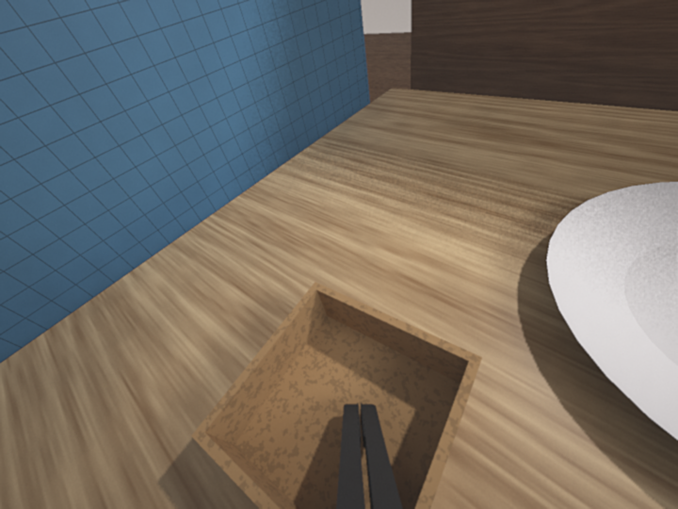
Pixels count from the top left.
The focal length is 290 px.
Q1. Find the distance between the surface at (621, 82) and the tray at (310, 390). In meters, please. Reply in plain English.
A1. Measured point to point, the surface at (621, 82) and the tray at (310, 390) are 0.499 meters apart.

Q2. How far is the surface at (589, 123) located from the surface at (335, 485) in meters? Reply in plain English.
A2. In the real scene, the surface at (589, 123) and the surface at (335, 485) are separated by 0.394 meters, point to point.

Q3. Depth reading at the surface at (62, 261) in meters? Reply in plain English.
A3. The scene depth at the surface at (62, 261) is 0.268 meters.

